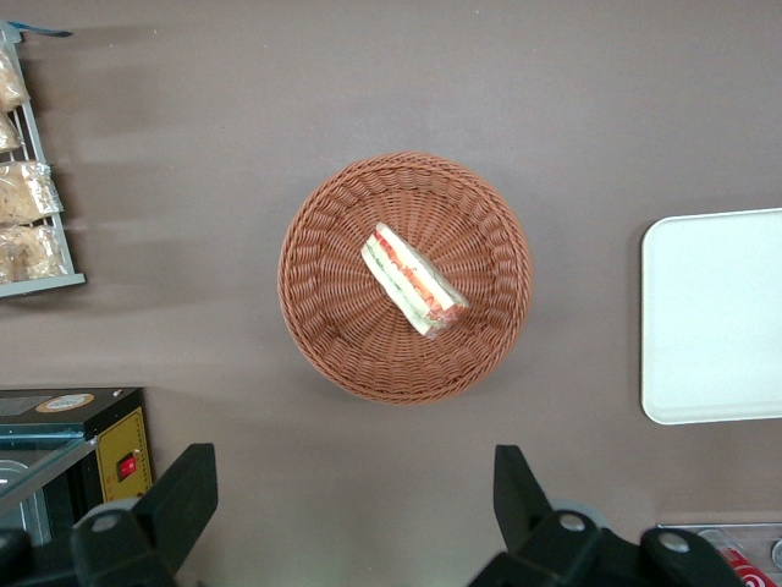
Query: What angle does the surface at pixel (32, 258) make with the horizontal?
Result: About 11°
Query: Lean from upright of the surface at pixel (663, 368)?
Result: About 90°
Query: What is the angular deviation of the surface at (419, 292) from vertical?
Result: About 55°
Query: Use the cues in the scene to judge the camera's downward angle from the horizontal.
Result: About 81°
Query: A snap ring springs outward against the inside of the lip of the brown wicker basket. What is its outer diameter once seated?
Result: About 0.27 m
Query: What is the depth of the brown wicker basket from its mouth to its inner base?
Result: About 0.05 m
